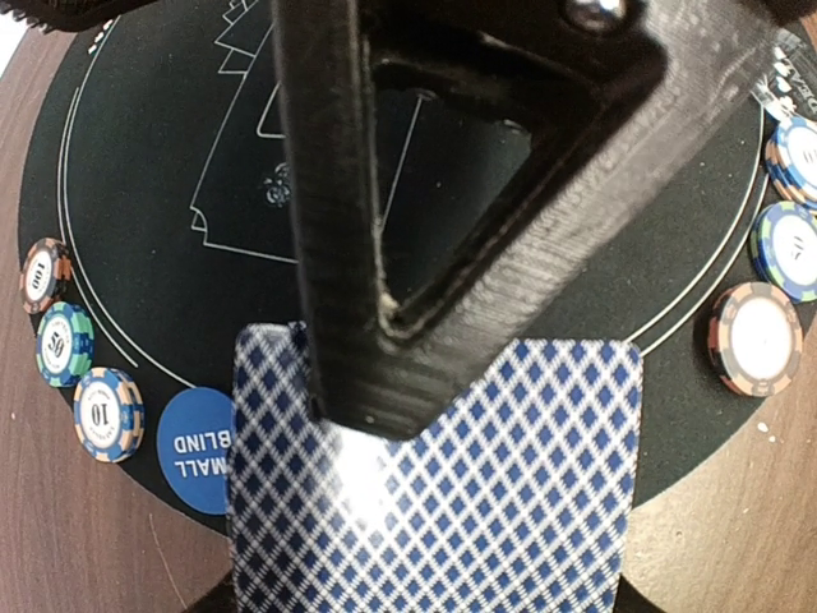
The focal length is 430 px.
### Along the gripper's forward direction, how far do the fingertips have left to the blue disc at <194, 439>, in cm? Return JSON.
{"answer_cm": 4.7}

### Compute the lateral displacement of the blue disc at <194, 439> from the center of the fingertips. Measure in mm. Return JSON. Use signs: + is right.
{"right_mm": -86}

